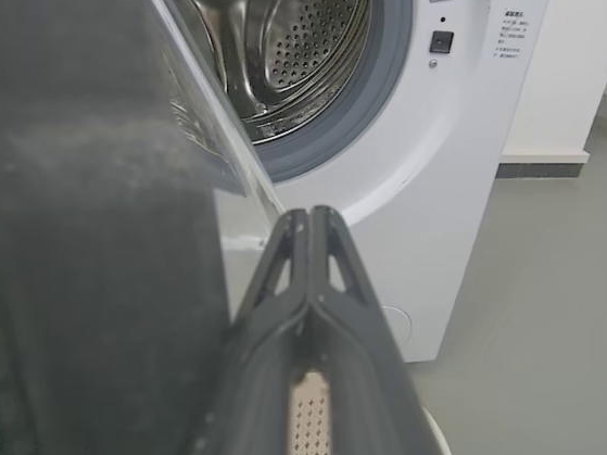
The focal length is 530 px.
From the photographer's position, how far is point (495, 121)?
22.29 inches

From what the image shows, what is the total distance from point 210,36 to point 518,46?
0.499m

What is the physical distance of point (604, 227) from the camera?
1184 millimetres

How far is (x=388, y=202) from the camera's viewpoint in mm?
603

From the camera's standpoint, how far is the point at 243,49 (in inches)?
34.16

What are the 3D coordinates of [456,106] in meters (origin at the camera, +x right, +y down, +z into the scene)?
(0.161, -0.128, 0.555)

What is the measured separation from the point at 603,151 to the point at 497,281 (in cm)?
84.5

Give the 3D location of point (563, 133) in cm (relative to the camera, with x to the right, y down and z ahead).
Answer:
(65.0, -23.7, 130.6)

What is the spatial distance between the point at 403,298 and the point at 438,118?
0.244 m

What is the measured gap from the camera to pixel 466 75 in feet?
1.775

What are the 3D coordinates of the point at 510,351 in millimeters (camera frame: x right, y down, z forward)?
(326, 195, 847)

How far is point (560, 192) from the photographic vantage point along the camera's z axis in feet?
4.271

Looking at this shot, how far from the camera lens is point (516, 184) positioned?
4.332ft

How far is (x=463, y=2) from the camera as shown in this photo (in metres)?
0.505

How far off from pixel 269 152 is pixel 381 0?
0.642 feet

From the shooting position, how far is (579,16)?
1137mm
